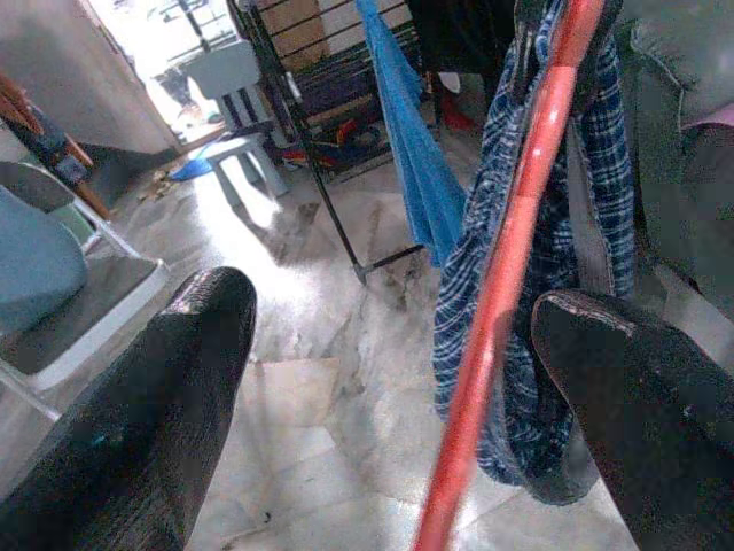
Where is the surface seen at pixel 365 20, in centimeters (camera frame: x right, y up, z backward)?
(-0.8, 39.2, -71.0)

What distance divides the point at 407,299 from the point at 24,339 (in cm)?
93.0

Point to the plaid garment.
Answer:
(521,346)

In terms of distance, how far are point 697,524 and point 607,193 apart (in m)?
0.27

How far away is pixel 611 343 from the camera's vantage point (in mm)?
76

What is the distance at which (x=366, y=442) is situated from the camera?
3.292ft

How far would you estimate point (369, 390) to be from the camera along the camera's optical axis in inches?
43.46

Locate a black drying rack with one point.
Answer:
(337, 218)

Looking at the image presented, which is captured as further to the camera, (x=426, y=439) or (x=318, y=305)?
(x=318, y=305)

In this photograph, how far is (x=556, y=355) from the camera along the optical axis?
0.10 m

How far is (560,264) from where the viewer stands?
32.7 centimetres

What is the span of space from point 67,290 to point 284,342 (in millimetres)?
559

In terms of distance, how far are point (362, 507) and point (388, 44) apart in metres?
0.83

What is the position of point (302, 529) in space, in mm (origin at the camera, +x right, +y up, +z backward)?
(-134, -498, -905)

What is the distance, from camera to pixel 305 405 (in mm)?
1137

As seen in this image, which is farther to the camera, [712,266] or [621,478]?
[712,266]

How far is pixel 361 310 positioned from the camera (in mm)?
1333

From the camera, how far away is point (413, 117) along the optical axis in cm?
71.5

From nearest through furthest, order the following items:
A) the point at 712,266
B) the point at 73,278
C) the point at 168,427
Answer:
the point at 168,427 < the point at 712,266 < the point at 73,278

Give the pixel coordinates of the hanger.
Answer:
[505,276]
